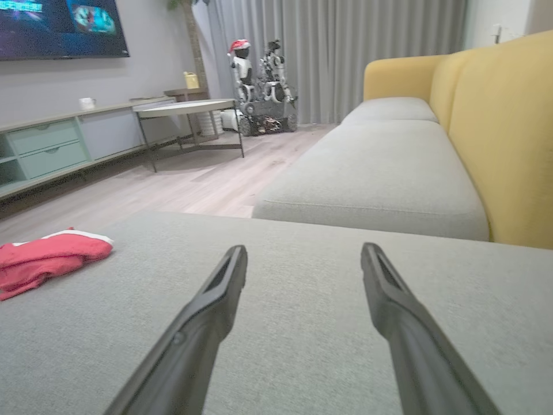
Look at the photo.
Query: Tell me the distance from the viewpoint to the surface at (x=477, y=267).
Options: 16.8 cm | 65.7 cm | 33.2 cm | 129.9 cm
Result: 33.2 cm
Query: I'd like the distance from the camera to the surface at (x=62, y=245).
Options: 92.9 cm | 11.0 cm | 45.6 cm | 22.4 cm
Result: 45.6 cm
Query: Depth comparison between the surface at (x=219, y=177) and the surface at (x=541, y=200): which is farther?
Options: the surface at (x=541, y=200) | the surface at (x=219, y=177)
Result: the surface at (x=219, y=177)
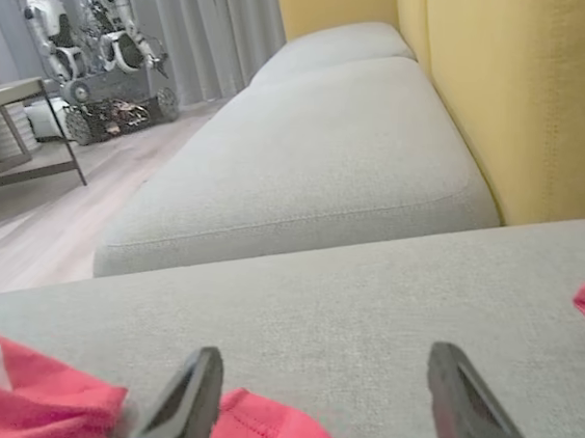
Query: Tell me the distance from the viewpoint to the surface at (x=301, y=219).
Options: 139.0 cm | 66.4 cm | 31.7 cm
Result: 66.4 cm
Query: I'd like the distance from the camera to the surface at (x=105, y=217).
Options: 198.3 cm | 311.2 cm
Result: 198.3 cm
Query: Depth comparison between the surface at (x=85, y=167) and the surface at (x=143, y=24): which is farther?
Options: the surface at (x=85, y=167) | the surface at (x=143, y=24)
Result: the surface at (x=143, y=24)
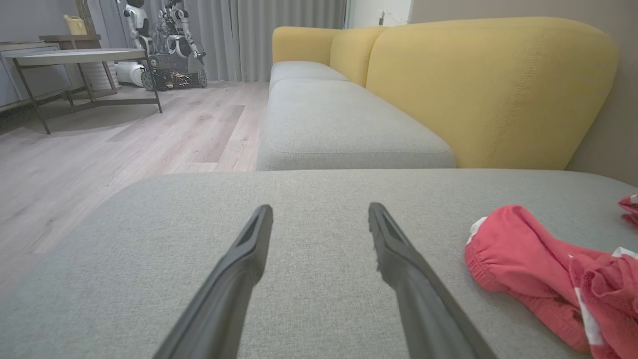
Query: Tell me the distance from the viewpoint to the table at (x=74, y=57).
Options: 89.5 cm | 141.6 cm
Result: 141.6 cm
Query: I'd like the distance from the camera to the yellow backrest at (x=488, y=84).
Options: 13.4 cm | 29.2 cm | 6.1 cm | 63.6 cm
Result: 63.6 cm
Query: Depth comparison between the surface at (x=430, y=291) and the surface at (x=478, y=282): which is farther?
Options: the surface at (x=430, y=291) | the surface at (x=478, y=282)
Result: the surface at (x=478, y=282)
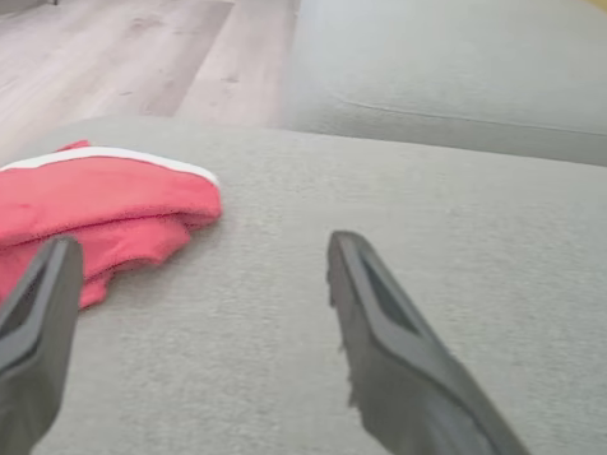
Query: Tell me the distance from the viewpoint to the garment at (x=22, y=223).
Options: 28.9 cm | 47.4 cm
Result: 28.9 cm
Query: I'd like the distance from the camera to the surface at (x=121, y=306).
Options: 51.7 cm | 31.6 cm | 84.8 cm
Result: 31.6 cm
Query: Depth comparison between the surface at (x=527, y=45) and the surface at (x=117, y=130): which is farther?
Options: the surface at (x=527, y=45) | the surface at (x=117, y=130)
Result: the surface at (x=527, y=45)
